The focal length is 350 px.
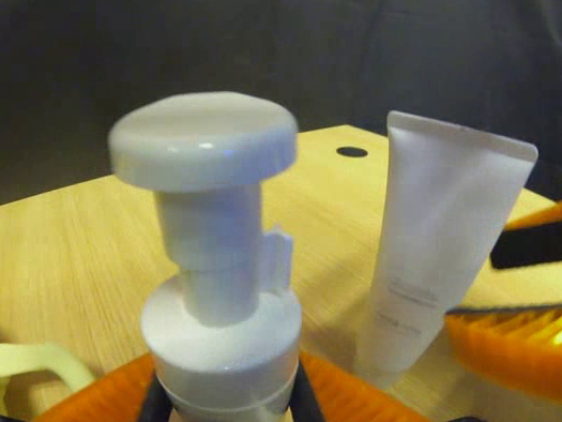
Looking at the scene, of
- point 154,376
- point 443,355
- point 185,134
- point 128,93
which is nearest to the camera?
point 185,134

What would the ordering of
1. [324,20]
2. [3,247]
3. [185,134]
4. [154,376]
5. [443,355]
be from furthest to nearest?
[324,20] → [3,247] → [443,355] → [154,376] → [185,134]

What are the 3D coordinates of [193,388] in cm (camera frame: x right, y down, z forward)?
(-2.3, 5.8, 8.3)

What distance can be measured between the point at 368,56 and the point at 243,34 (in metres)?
0.32

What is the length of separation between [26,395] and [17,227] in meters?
0.26

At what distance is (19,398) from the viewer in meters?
0.14

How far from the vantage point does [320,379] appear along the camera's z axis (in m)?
0.11

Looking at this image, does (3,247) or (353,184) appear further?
(353,184)

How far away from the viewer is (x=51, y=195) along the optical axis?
39.5cm

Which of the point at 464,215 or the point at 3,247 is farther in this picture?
the point at 3,247

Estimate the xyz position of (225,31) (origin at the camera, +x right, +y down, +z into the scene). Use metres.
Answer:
(-0.071, -0.297, 0.427)

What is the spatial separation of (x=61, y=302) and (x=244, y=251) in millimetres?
245

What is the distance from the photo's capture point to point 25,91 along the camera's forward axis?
30.3 cm

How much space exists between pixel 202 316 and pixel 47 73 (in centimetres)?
41.2

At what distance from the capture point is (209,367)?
77mm

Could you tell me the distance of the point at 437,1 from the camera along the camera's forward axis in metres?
0.68

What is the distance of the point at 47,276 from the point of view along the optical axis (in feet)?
0.84

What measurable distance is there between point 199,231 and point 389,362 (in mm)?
152

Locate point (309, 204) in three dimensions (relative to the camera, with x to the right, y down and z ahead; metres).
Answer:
(0.032, -0.009, 0.371)

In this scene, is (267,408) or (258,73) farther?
(258,73)

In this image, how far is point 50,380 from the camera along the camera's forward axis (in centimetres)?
15.8

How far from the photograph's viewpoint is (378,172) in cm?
45.7
